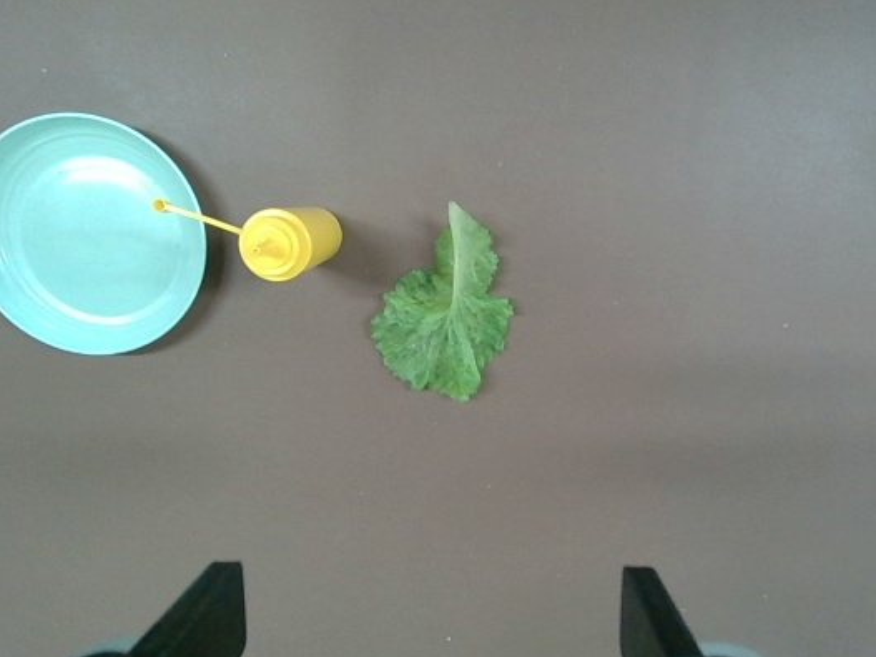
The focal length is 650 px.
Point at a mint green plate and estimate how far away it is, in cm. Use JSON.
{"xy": [70, 228], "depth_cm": 54.8}
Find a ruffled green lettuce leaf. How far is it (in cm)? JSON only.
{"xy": [444, 313], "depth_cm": 56.3}
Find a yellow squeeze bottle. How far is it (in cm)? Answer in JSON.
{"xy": [291, 240], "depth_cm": 41.8}
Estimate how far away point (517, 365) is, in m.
0.594
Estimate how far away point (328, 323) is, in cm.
57.9
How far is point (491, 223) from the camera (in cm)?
56.7
